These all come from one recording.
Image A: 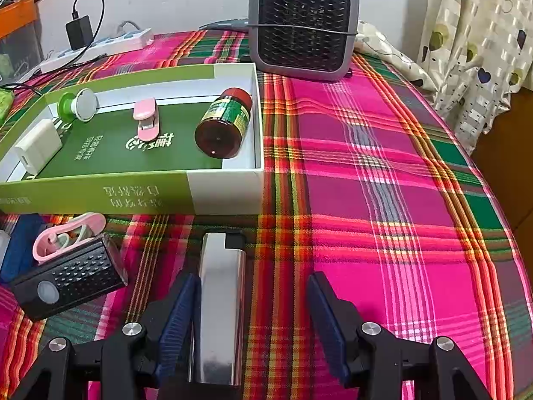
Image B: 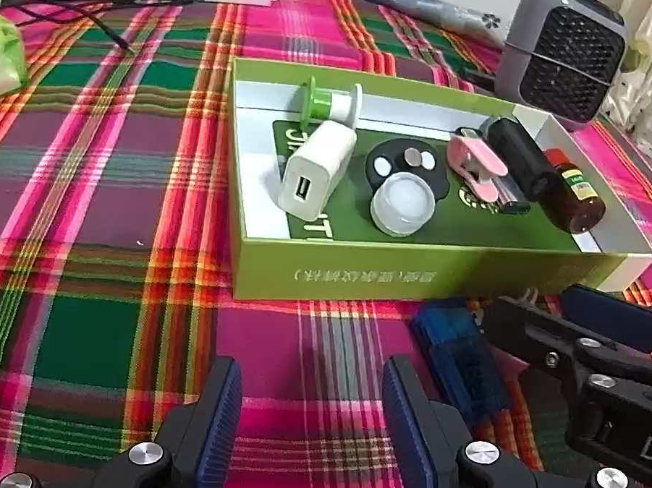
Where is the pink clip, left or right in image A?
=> left
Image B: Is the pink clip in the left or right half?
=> right
